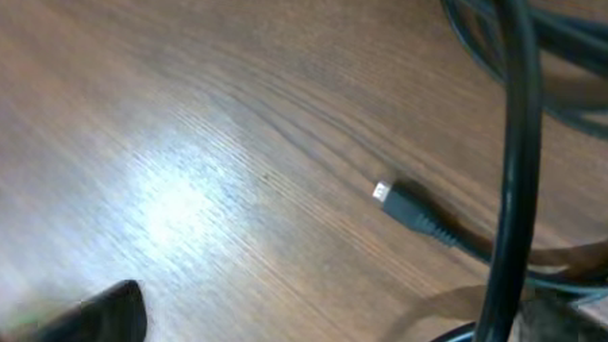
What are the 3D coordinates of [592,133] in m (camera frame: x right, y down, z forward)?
(0.119, -0.015, 0.171)

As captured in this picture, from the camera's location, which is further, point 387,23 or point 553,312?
point 387,23

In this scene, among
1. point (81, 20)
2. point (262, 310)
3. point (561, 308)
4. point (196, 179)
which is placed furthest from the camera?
point (81, 20)

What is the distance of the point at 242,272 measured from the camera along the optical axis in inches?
10.69

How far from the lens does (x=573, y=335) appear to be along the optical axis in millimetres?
74

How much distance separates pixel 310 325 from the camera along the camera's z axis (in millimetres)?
248

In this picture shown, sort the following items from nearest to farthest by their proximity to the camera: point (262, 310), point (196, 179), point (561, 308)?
point (561, 308), point (262, 310), point (196, 179)

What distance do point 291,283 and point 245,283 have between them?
0.109ft

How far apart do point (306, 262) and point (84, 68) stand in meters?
0.23

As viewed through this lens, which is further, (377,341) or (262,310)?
(262,310)

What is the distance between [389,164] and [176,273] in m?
0.17

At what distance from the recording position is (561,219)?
0.586 ft

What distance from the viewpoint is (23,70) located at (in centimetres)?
38.5

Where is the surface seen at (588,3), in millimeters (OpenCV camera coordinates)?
(117, -69, 169)

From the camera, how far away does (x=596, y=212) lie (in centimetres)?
17.2

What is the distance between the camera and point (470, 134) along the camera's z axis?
0.20m

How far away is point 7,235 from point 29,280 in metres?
0.05

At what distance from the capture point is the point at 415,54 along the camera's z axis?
0.683ft

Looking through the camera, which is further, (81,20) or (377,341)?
(81,20)

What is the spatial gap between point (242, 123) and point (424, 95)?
4.40 inches

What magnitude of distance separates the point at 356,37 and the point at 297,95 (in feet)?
0.15

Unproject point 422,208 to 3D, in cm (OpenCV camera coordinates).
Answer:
(5.7, 1.8, 20.8)

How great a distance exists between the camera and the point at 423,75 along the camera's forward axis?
0.21 meters
